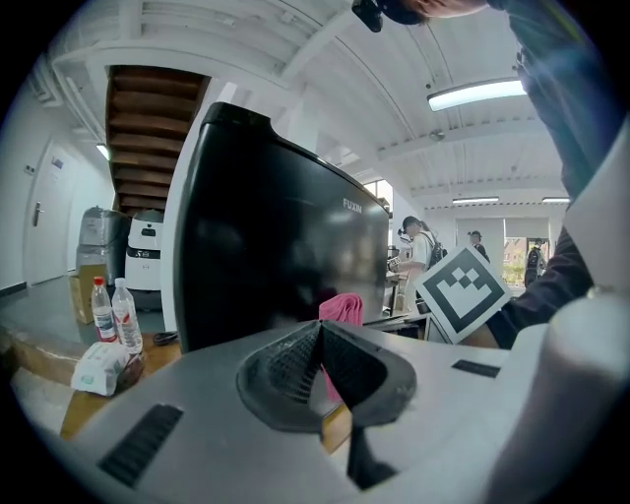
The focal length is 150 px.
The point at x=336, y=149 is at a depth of 5.2 metres.
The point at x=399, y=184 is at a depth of 3.0 metres.
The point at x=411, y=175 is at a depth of 2.8 metres.
